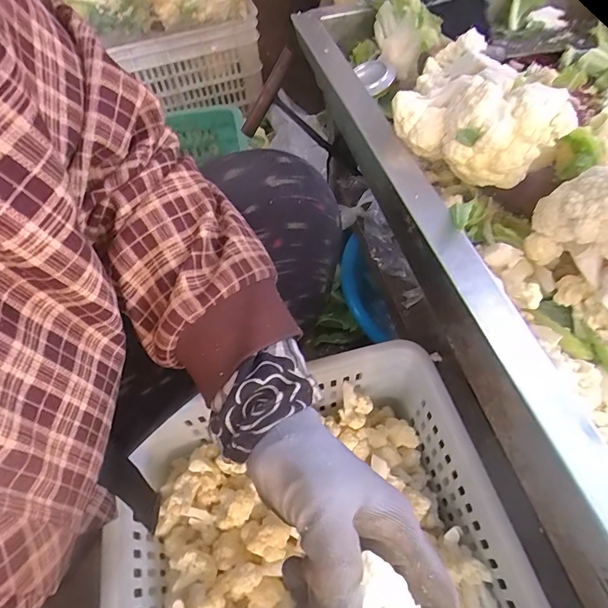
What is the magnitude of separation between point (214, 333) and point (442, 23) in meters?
0.454

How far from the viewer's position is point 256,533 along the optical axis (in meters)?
0.442

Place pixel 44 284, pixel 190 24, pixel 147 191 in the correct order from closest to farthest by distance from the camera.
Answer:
pixel 44 284
pixel 147 191
pixel 190 24

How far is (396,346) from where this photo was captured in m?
0.462

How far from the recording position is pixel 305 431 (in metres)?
0.216

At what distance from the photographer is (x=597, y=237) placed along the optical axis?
0.899 ft

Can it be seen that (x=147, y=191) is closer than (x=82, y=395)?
No

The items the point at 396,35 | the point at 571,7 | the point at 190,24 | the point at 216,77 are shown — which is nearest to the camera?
the point at 571,7

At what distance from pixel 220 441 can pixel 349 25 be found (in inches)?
22.61

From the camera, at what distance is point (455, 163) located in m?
0.340

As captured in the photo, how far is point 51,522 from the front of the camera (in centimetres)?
20.0

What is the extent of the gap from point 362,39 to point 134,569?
0.676 meters

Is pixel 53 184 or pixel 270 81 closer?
pixel 53 184

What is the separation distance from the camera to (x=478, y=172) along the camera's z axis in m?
0.336

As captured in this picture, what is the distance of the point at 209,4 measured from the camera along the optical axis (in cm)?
88.0

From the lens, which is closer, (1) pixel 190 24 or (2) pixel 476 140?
(2) pixel 476 140

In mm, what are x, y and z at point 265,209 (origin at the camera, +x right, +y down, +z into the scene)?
(-30, -72, 316)

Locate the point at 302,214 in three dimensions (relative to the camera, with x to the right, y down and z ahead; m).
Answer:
(-0.001, -0.069, 0.320)

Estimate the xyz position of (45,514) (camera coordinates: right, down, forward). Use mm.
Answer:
(-124, 101, 197)

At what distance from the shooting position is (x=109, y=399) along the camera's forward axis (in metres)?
0.246

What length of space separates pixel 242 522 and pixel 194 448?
123 mm

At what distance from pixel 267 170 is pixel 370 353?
9.40 inches

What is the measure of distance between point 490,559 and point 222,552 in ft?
0.884
